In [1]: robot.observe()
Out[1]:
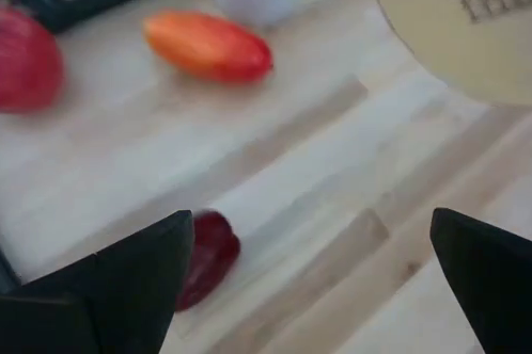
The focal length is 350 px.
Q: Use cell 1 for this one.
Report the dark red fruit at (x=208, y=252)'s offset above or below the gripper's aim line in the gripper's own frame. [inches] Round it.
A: 4 inches down
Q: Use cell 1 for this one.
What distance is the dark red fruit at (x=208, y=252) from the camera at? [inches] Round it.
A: 10 inches
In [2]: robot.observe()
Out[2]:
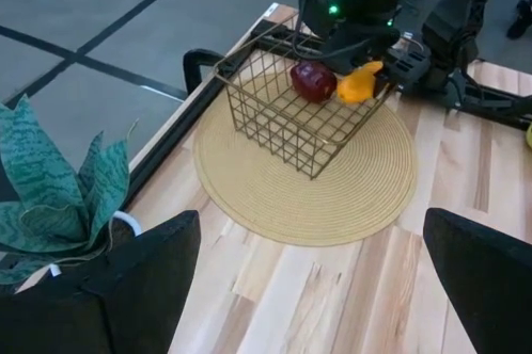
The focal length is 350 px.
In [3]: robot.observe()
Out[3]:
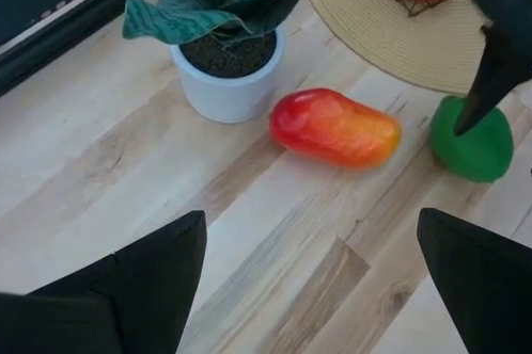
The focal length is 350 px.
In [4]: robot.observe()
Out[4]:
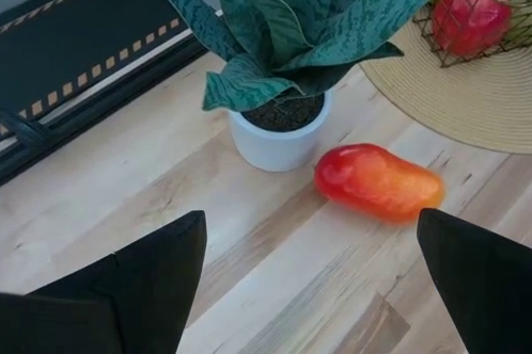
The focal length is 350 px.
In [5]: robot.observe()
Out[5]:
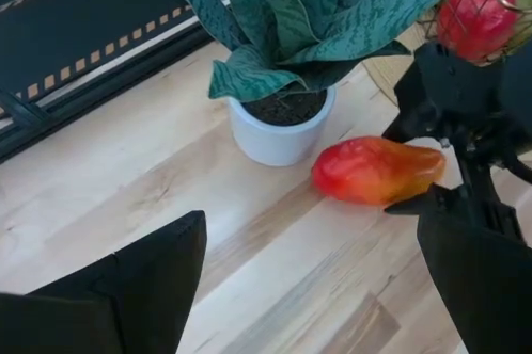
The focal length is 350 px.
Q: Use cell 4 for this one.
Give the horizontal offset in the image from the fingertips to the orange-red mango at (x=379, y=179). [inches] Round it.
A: 3 inches to the right
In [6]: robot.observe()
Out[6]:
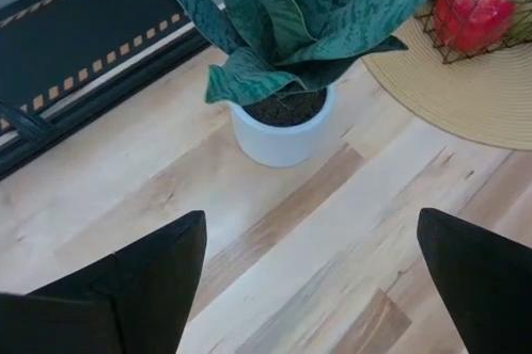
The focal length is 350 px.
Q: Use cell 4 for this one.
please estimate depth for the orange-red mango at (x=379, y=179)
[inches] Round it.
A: 12 inches
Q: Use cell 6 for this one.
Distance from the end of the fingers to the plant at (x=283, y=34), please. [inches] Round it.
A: 6 inches
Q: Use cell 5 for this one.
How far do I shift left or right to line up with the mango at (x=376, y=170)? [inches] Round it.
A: 3 inches to the right
